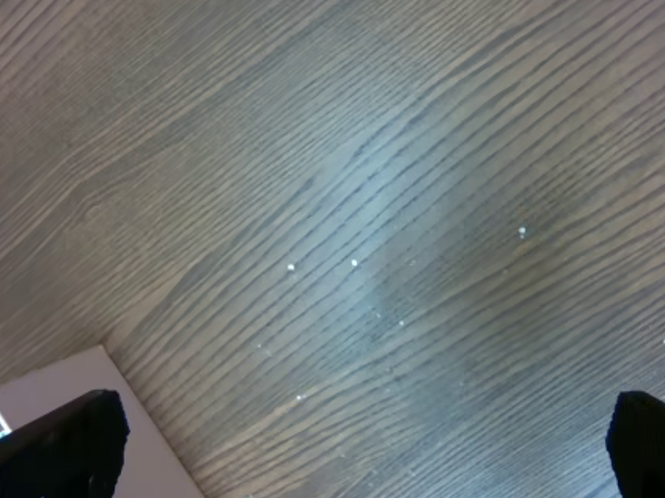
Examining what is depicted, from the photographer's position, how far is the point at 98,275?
39.2 cm

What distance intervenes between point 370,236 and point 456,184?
0.068 metres

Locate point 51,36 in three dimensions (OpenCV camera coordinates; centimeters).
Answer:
(-21.0, -15.9, 38.5)

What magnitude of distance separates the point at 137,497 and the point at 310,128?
270 millimetres

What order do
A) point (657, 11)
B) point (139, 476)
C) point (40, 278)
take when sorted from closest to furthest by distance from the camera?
point (657, 11) < point (139, 476) < point (40, 278)

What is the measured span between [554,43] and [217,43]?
0.229 metres

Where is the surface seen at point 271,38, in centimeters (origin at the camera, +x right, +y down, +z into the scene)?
(-4.2, -14.7, 35.4)

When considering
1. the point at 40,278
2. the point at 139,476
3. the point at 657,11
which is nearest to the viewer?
the point at 657,11

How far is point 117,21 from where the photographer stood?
1.228 feet

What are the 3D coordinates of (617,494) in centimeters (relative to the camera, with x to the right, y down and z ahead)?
(19.0, 16.4, 33.2)

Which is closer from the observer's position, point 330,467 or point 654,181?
point 654,181

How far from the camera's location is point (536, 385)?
33.7 cm

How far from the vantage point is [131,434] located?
0.369m

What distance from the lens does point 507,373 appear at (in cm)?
34.0

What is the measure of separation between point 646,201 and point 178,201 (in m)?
0.319

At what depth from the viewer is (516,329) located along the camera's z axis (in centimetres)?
33.7

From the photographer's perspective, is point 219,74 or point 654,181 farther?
point 219,74

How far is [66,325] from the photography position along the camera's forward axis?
400mm

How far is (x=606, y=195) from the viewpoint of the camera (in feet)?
1.049

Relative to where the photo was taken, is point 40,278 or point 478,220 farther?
point 40,278

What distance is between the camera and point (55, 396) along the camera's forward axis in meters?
0.334

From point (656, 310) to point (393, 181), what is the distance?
190 millimetres

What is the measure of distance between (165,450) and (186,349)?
0.077 m
